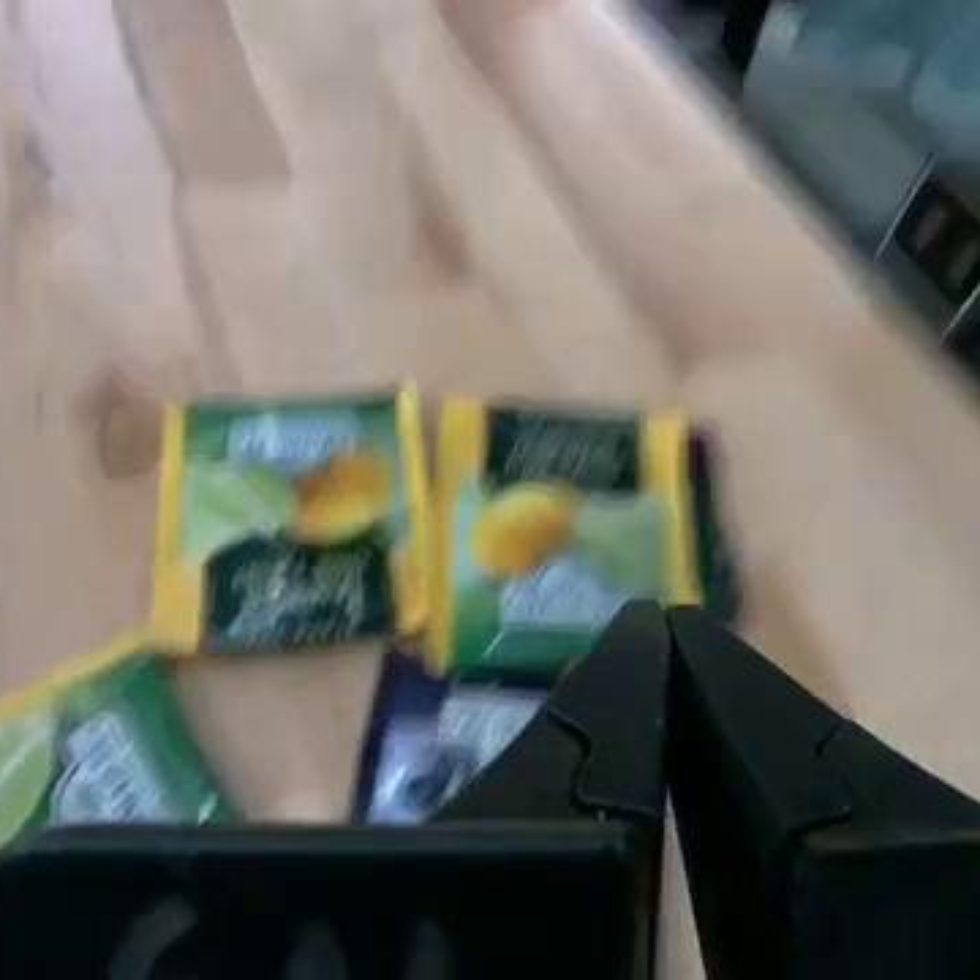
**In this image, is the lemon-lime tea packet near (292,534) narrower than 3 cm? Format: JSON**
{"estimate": false}

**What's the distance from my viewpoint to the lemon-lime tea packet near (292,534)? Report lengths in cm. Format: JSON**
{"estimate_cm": 21.3}

